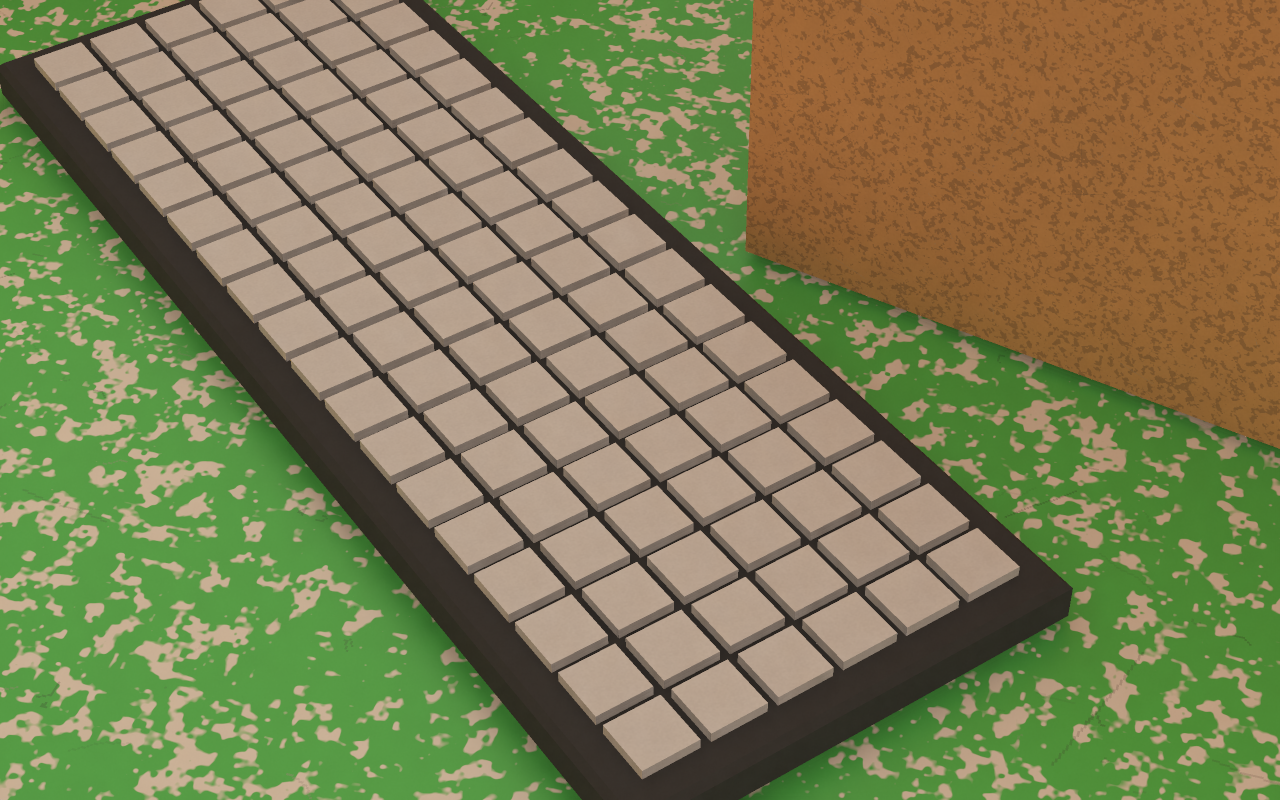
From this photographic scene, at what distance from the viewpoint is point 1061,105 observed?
593 mm

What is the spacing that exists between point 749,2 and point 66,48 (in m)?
0.223

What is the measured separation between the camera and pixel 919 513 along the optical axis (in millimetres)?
585

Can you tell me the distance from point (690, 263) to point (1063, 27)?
0.134 m

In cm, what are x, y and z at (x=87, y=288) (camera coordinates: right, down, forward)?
(-15.9, -3.2, 67.8)

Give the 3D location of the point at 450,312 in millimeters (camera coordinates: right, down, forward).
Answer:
(-52, -24, 643)

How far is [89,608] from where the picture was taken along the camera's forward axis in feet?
1.924

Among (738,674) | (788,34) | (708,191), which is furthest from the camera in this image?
(708,191)

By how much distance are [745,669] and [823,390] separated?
9.7 centimetres

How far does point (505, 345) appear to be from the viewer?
63.3 cm

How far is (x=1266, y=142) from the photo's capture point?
1.861 feet

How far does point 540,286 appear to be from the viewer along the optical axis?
0.651 m

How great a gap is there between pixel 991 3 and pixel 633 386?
0.443 ft

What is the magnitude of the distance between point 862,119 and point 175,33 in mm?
239

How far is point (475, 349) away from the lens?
0.632 meters

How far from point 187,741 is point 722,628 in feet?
0.424

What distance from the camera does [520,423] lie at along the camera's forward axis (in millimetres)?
613

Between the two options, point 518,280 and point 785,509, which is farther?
point 518,280

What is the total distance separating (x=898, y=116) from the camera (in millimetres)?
623

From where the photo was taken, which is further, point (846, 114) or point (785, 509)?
point (846, 114)

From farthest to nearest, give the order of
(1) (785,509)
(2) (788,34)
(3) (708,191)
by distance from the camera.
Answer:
1. (3) (708,191)
2. (2) (788,34)
3. (1) (785,509)

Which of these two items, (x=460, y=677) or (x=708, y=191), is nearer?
(x=460, y=677)

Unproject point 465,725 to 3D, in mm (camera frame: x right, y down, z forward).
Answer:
(-41, 77, 558)
